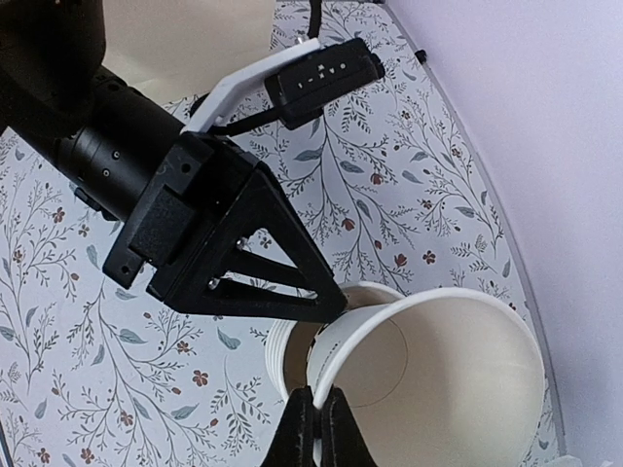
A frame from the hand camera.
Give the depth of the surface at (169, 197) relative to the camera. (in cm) The camera is 10.6 centimeters from the surface at (169, 197).
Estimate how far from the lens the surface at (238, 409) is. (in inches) It's 11.6 inches away.
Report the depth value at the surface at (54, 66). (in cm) About 7.8 centimeters from the camera.
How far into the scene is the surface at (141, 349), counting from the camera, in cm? About 29.5 centimeters from the camera.
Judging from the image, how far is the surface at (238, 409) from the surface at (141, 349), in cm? roughly 11.5 centimeters
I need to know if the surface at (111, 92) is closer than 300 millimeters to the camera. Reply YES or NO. YES.
